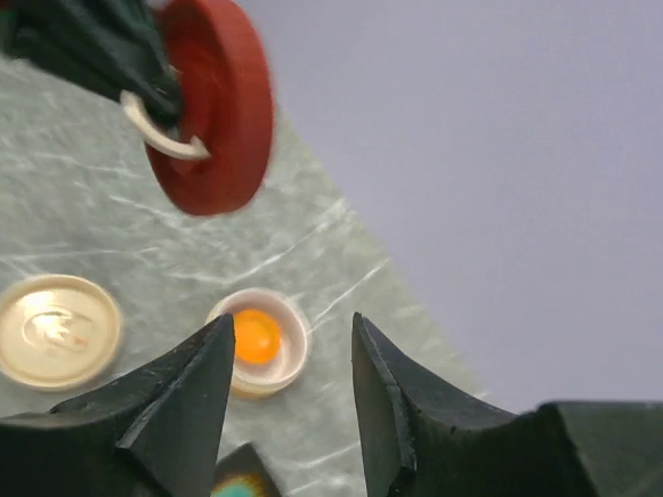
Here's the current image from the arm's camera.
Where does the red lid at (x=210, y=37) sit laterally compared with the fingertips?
1.7 in left
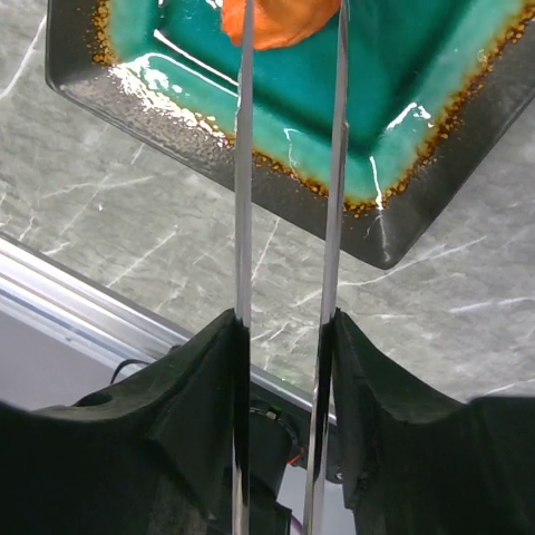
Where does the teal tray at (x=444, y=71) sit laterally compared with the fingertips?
2.6 in right
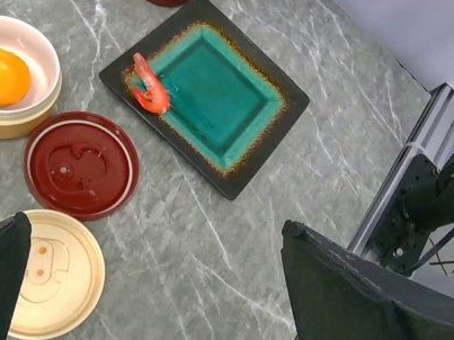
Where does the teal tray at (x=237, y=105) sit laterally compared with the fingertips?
3.3 in right
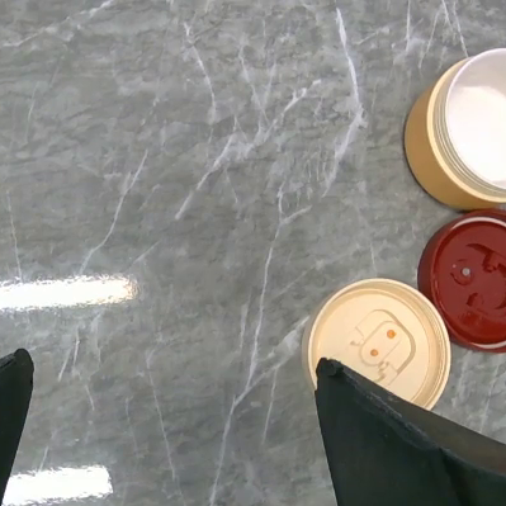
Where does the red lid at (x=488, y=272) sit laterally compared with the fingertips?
9.9 in right
